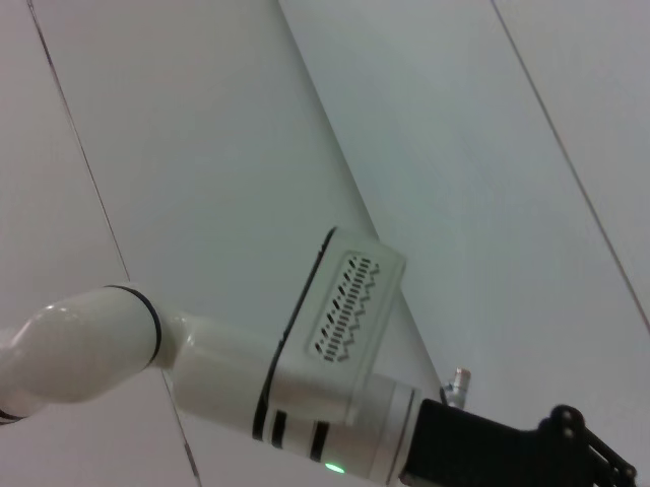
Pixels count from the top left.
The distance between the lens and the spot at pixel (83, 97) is 83.1 cm.
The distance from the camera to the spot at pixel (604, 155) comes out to 54.6 cm.
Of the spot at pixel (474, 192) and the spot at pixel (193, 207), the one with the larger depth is the spot at pixel (193, 207).
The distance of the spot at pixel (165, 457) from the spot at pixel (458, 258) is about 42.9 cm.
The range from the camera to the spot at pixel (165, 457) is 75.1 cm.
